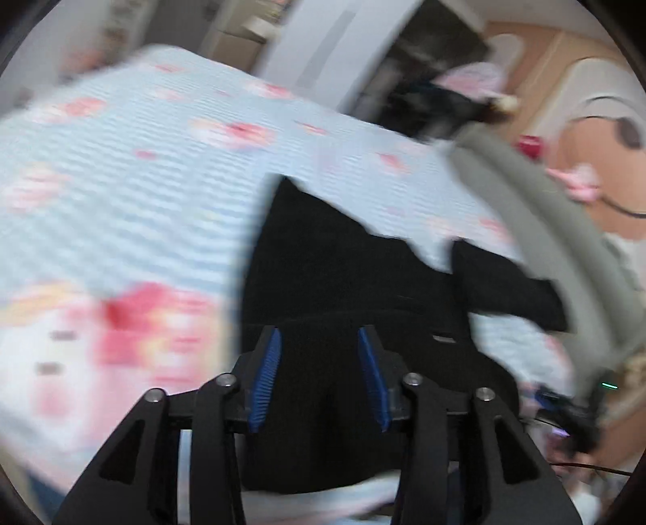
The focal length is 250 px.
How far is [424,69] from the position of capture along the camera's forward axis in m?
1.525

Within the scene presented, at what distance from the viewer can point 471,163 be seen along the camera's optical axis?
1.314 metres

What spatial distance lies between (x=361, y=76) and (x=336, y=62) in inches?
9.65

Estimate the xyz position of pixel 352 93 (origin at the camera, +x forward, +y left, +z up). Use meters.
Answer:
(1.693, -0.275, 1.492)

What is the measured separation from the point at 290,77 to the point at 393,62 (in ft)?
2.966

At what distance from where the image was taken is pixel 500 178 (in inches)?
44.10

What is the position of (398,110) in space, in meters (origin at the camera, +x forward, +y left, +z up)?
(1.844, -0.715, 1.464)

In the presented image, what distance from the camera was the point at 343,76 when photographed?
1586mm

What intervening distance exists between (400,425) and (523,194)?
4.800 ft

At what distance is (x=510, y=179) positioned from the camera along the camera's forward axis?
105.1 cm

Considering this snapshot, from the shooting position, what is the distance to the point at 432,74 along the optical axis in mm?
1536

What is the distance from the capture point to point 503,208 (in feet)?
3.374

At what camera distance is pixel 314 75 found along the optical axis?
62.75 inches

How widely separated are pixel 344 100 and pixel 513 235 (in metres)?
1.672

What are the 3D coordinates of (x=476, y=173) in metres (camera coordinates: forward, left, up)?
(1.259, -0.985, 0.619)

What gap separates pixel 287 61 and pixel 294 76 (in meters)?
0.159

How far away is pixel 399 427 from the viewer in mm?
68
